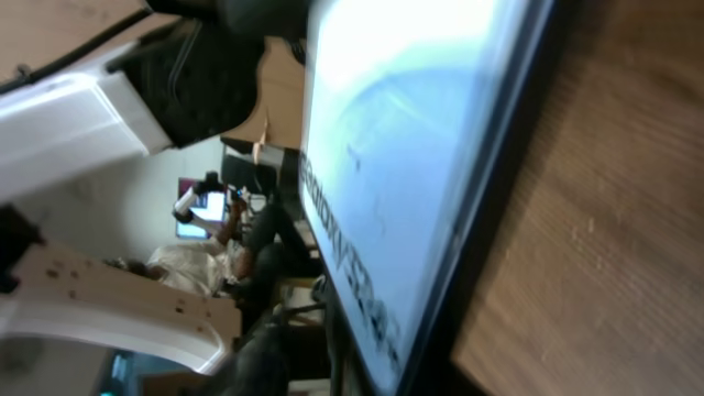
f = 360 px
What's farther from the viewpoint: pixel column 45, row 120 or pixel column 105, row 195?
Pixel column 105, row 195 is more distant.
How much distance separates the camera from pixel column 637, row 311?
Maybe 16.5 cm.
i need the depth for pixel column 683, row 318
14.9 cm from the camera.
Tell me which of pixel column 39, row 149 and pixel column 149, row 179 sits nearer to the lens.
That's pixel column 39, row 149.
Distance of pixel column 481, row 286 from the lens?
It's about 26.3 cm away.
Now find how far pixel column 45, row 120 is from pixel column 637, row 311.
roughly 32.2 cm
